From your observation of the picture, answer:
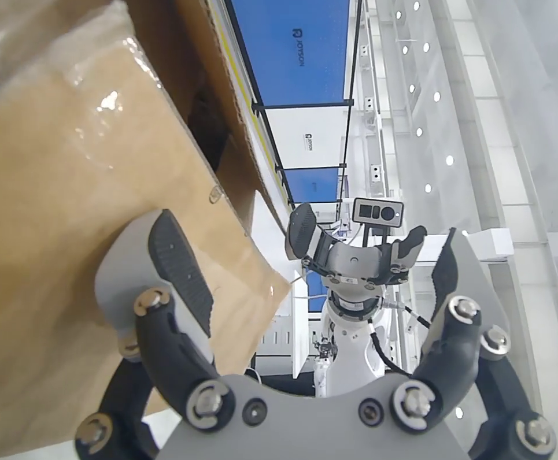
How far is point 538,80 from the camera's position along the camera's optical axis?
4996 mm

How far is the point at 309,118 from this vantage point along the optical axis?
3208 millimetres

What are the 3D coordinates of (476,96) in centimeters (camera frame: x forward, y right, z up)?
(596.9, 479.9, 329.4)

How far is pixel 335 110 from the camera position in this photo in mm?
3029

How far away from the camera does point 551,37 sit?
453.6 centimetres

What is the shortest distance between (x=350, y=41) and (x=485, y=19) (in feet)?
23.623

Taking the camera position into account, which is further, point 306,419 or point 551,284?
point 551,284

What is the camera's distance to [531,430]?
0.059 metres

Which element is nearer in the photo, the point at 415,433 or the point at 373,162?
the point at 415,433

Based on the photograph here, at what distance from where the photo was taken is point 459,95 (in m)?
6.673

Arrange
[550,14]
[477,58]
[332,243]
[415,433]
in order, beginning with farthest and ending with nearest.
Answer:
1. [477,58]
2. [550,14]
3. [332,243]
4. [415,433]

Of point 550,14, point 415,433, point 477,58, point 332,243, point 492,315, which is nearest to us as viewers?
point 415,433

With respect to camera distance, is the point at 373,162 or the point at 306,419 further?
the point at 373,162

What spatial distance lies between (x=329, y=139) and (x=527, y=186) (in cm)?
536.5

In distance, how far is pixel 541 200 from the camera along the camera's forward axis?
17.310 ft

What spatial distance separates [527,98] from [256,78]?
659.5 cm

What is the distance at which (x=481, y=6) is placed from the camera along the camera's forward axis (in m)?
6.113

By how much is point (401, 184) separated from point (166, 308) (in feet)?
29.108

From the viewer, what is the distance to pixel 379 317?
355 mm

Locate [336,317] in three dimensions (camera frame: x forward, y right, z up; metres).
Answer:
(0.357, 0.074, -0.114)

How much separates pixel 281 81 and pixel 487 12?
7.501 m

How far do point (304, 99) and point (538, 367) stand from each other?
6866 mm

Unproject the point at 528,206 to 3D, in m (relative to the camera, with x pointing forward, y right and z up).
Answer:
(5.447, 5.631, 0.511)
